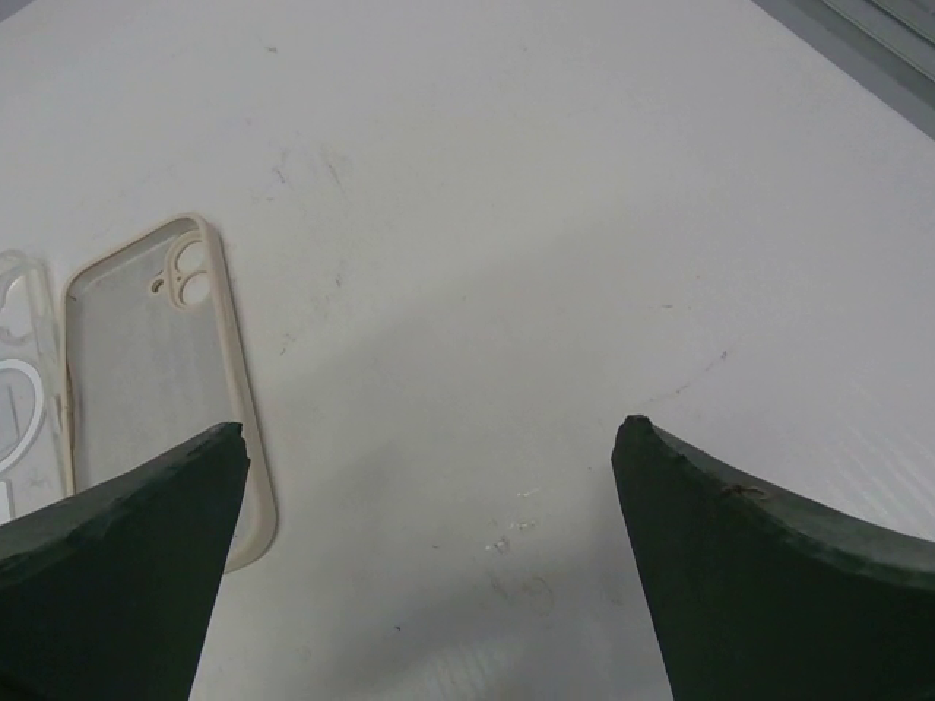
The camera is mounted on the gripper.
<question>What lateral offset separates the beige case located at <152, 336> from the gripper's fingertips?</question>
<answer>For the fingers to line up with the beige case located at <152, 336>, the hand should shift 118 mm left.</answer>
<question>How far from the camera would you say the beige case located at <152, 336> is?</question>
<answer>The distance between the camera and the beige case located at <152, 336> comes out to 262 mm.</answer>
